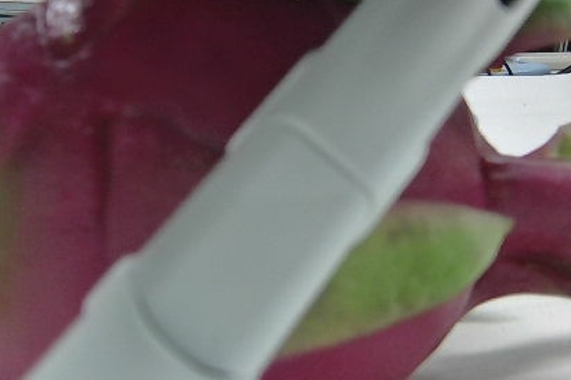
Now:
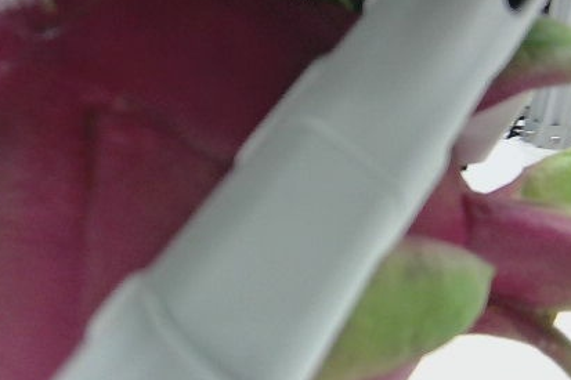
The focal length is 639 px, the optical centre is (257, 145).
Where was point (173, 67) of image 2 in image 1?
moved
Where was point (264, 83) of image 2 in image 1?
moved
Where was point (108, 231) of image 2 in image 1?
moved
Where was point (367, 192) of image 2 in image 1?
moved
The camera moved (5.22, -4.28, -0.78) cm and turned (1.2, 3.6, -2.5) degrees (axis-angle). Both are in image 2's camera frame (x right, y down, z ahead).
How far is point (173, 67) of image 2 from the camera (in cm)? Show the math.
In image 1: it moved, so can't triangulate
Estimated depth ≈ 8.8 cm
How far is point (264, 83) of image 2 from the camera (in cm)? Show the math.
In image 1: it moved, so can't triangulate
Estimated depth ≈ 9.0 cm
